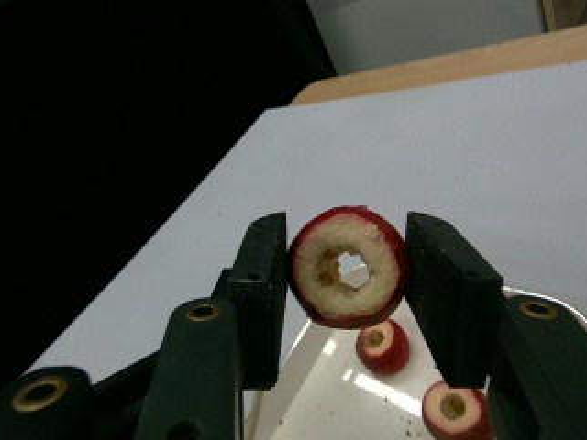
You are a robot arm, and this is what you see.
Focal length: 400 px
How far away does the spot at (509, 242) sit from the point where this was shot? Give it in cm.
Its depth is about 22.9 centimetres.
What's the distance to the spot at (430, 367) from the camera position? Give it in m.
Around 0.202 metres.
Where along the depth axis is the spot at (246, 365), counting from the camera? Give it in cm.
Approximately 7.5 centimetres.
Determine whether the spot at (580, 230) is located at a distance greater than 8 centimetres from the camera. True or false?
true
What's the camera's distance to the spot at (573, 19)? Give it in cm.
About 125.8 centimetres from the camera.
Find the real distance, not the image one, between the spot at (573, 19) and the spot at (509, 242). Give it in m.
Close to 1.463 metres.
